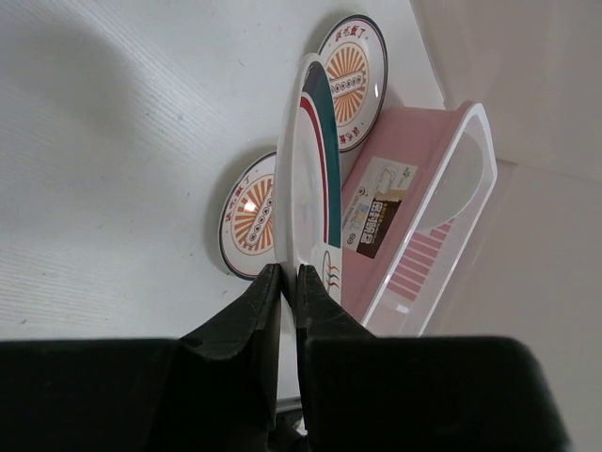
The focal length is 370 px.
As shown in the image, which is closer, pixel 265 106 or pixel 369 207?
pixel 265 106

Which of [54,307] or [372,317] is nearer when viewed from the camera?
[54,307]

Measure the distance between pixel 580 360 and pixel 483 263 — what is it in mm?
274

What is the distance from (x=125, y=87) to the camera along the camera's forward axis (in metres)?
0.303

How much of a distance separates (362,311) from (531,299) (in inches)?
21.87

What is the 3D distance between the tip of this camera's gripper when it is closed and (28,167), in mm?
245

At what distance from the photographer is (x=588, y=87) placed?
573mm

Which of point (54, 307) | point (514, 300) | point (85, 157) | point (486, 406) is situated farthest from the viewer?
point (514, 300)

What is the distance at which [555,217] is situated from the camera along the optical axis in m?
0.849

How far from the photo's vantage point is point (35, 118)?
0.872 feet

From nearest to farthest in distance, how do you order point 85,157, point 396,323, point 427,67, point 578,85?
point 85,157 < point 578,85 < point 427,67 < point 396,323

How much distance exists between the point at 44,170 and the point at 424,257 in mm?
670

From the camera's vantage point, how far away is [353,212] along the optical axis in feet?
1.858

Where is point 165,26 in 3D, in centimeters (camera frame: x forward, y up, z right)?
(31.1, 17.4, -11.8)

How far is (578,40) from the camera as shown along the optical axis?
0.502m

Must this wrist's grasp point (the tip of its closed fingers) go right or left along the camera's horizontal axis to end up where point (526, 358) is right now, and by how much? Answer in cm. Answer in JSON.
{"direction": "right", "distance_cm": 2.7}

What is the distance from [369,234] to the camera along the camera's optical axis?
538 mm

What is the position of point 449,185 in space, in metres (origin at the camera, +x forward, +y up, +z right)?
(0.529, 0.065, 0.210)

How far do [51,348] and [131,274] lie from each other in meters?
0.371

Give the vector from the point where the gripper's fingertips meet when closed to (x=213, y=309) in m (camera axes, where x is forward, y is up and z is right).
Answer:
(0.333, -0.086, -0.112)

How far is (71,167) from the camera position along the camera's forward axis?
0.295 m

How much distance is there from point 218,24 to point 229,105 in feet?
0.250

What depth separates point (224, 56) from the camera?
0.362 meters

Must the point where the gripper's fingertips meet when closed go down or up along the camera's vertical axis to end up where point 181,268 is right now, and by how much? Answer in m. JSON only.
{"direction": "down", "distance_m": 0.026}

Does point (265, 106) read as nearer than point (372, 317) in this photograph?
Yes

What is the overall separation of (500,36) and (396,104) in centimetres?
18.0

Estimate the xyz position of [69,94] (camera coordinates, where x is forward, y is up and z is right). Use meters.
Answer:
(0.275, 0.103, -0.177)
